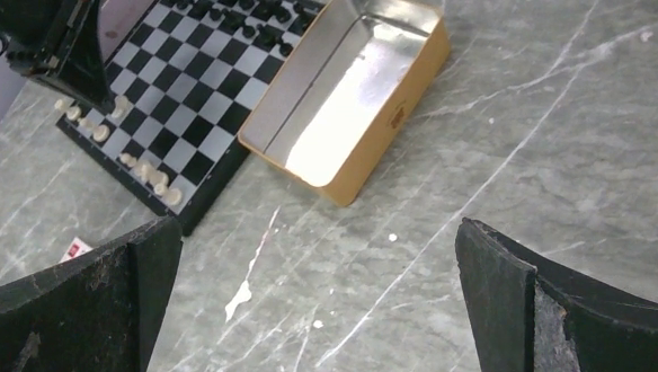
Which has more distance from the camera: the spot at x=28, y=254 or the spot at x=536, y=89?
The spot at x=28, y=254.

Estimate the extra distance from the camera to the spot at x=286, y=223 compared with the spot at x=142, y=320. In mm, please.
333 mm.

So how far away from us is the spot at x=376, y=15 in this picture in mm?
488 mm.

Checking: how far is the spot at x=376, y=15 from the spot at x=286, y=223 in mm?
228 mm.

